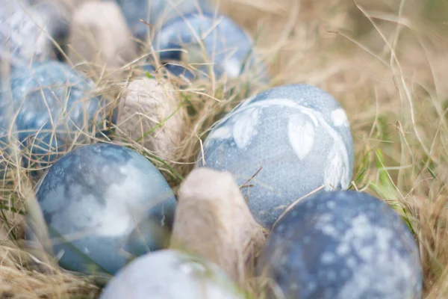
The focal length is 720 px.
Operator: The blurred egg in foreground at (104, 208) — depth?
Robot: Approximately 0.204 meters.
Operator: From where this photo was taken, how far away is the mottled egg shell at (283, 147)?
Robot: The depth is 0.220 meters.
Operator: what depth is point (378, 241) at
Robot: Somewhere near 0.191 meters.
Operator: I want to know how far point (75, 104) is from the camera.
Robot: Roughly 0.242 meters.
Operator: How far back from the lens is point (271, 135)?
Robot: About 0.223 meters.
